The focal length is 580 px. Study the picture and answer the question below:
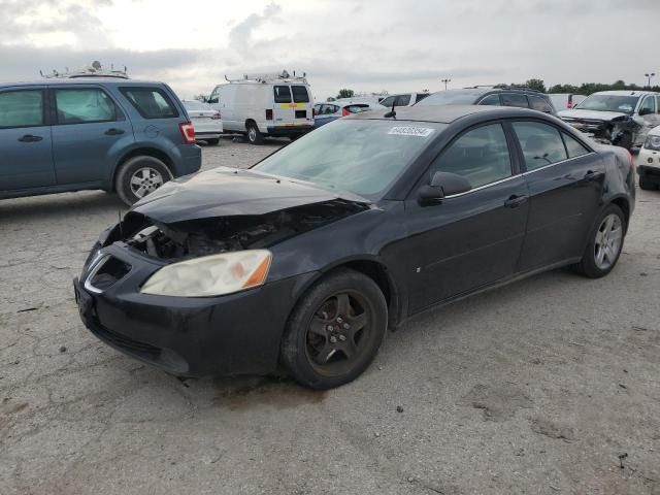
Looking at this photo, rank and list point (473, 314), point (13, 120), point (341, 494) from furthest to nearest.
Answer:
1. point (13, 120)
2. point (473, 314)
3. point (341, 494)

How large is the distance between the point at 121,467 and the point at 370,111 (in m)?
3.18

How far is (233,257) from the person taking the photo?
288cm

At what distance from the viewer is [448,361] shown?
3.61 metres

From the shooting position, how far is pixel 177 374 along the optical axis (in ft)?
9.43

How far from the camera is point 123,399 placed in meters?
3.15

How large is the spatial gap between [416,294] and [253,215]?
3.90 ft

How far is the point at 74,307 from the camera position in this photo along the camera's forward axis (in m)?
4.39

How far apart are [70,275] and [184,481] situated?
3243 millimetres

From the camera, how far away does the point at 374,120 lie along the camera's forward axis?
4.38 m

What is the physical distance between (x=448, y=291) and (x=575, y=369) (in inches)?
35.4

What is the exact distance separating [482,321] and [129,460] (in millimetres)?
2606

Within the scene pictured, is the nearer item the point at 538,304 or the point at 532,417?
the point at 532,417

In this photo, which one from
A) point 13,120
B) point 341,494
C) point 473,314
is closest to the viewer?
point 341,494

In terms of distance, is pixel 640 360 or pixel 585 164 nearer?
pixel 640 360

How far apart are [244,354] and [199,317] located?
0.32 meters

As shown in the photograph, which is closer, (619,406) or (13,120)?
(619,406)

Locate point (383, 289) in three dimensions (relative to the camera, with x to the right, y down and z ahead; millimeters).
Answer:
(322, 253, 3492)

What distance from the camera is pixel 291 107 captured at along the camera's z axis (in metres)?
18.9

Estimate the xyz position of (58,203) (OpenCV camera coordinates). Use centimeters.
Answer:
(-405, -65, 859)

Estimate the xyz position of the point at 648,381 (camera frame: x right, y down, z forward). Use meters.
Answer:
(1.87, 0.78, 3.38)

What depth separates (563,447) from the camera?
2756 mm

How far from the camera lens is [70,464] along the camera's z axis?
2621mm
